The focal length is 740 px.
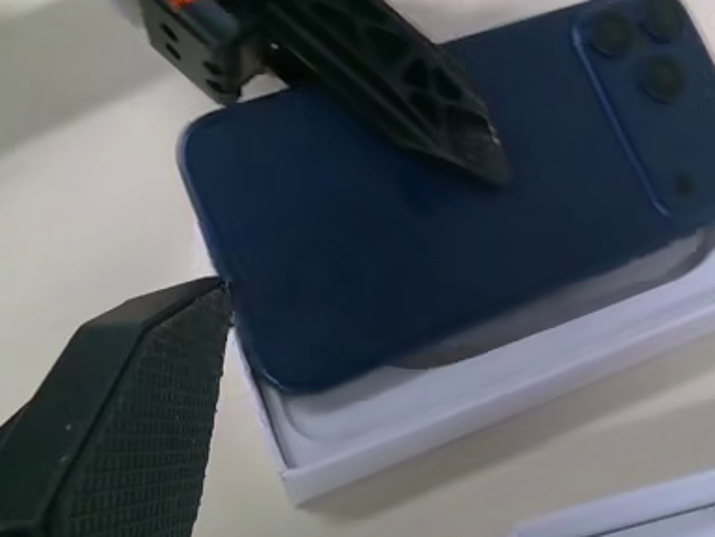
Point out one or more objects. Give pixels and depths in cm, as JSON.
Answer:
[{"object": "white box", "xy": [390, 450], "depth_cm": 18.2}]

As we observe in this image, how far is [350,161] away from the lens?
18.8 cm

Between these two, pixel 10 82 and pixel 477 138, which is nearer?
pixel 477 138

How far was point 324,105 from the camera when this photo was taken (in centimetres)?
19.1

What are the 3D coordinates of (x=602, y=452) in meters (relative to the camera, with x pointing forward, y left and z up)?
(0.184, -0.063, -0.047)

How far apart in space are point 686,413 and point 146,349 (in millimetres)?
157

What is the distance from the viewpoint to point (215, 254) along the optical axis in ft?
0.605

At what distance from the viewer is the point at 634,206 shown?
190 mm

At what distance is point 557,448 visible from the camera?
0.607 ft

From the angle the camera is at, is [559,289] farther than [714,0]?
No

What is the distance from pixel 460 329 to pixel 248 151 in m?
0.070

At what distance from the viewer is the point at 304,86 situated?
19.3cm

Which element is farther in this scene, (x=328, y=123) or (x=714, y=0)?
(x=714, y=0)

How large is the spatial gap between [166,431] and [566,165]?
0.468 feet

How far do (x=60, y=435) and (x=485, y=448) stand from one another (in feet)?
0.452

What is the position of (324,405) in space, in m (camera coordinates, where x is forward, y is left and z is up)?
(0.184, 0.008, -0.034)

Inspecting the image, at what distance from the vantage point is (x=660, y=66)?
0.201 metres

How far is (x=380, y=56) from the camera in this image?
166 mm
